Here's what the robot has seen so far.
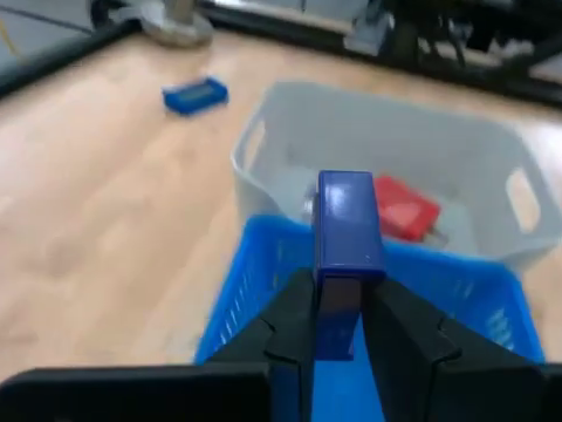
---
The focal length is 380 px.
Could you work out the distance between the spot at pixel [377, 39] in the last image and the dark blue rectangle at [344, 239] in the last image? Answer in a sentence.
The segment joining the spot at pixel [377, 39] in the last image and the dark blue rectangle at [344, 239] in the last image has a length of 554mm.
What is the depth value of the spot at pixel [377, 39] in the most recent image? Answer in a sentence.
The depth of the spot at pixel [377, 39] in the most recent image is 567mm.
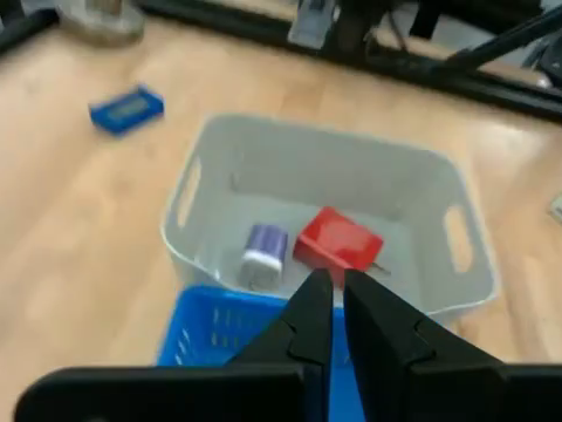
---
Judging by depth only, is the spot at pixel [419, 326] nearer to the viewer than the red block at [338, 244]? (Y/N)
Y
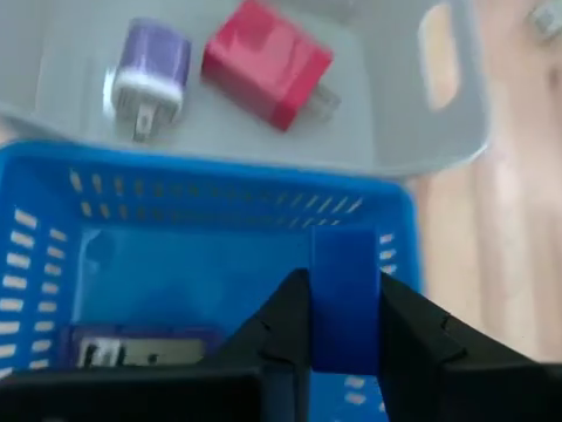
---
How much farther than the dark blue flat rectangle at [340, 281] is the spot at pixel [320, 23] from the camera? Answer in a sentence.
Behind the dark blue flat rectangle at [340, 281], at a greater camera distance, sits the spot at pixel [320, 23], by 148mm.
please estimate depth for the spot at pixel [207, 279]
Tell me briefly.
The scene depth at the spot at pixel [207, 279] is 179mm.
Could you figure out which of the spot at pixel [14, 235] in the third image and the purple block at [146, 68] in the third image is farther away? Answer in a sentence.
In terms of distance to the camera, between the spot at pixel [14, 235] in the third image and the purple block at [146, 68] in the third image the larger belongs to the purple block at [146, 68] in the third image.
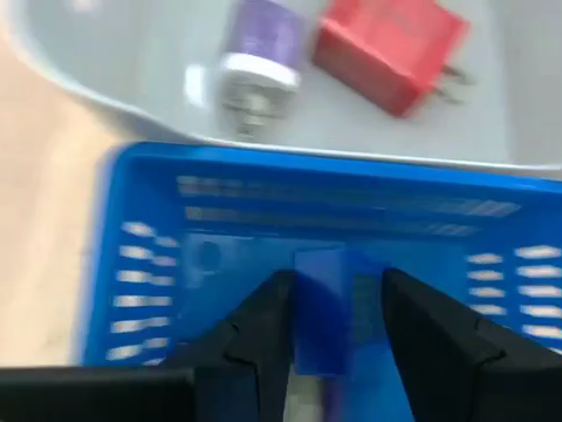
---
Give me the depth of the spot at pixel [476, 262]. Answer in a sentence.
Looking through the camera, the spot at pixel [476, 262] is about 160mm away.
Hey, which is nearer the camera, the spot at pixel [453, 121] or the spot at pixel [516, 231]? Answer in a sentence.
Between the spot at pixel [453, 121] and the spot at pixel [516, 231], the one more in the foreground is the spot at pixel [516, 231].
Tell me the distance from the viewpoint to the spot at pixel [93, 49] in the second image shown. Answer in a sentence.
The depth of the spot at pixel [93, 49] in the second image shown is 463mm.
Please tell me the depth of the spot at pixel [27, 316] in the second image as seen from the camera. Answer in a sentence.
The image puts the spot at pixel [27, 316] in the second image at a depth of 245mm.
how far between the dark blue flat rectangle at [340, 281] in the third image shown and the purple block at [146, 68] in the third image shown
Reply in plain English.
Straight-line distance, the dark blue flat rectangle at [340, 281] in the third image shown to the purple block at [146, 68] in the third image shown: 134mm.
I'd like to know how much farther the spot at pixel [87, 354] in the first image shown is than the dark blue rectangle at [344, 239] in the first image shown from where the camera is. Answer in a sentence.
The difference in camera distance, the spot at pixel [87, 354] in the first image shown minus the dark blue rectangle at [344, 239] in the first image shown, is 109mm.
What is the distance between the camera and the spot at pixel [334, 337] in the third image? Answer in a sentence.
From the lens, the spot at pixel [334, 337] in the third image is about 92mm away.
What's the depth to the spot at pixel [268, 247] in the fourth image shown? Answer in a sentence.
The distance from the camera to the spot at pixel [268, 247] in the fourth image shown comes out to 155mm.
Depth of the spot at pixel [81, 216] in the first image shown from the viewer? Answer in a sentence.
The spot at pixel [81, 216] in the first image shown sits 281mm from the camera.
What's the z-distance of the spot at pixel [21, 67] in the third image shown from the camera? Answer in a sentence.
From the look of it, the spot at pixel [21, 67] in the third image shown is 161mm from the camera.
